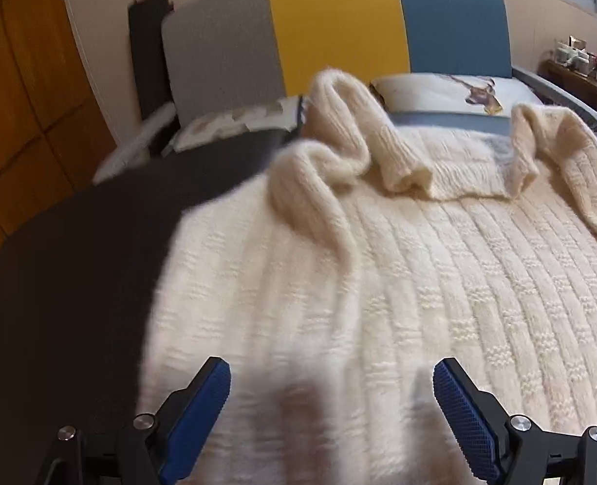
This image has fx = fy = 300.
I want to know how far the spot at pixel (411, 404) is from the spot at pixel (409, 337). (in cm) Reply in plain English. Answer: The spot at pixel (409, 337) lies at a distance from the spot at pixel (411, 404) of about 3.4 centimetres.
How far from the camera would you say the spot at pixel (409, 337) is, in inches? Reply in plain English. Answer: In this image, the depth of the spot at pixel (409, 337) is roughly 5.1 inches.
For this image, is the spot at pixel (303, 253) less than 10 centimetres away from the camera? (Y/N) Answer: N.
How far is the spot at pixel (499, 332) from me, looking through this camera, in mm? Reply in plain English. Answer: From where the picture was taken, the spot at pixel (499, 332) is about 120 millimetres away.
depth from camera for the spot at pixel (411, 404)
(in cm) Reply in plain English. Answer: The estimated depth of the spot at pixel (411, 404) from the camera is 10.7 centimetres.
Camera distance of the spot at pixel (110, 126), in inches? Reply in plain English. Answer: The spot at pixel (110, 126) appears at a camera distance of 46.7 inches.
